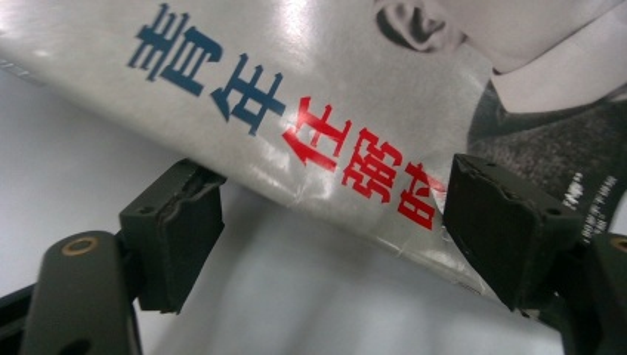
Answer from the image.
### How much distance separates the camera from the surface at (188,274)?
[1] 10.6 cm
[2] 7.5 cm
2

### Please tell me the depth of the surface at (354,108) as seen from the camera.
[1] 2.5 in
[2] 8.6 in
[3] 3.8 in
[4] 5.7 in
3

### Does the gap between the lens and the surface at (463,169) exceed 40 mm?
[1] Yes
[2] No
1

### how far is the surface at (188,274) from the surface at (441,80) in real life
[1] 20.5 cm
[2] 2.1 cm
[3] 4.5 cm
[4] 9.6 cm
4

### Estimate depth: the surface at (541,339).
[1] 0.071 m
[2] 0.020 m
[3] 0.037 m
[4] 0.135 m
4

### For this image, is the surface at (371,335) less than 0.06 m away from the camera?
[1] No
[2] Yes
1

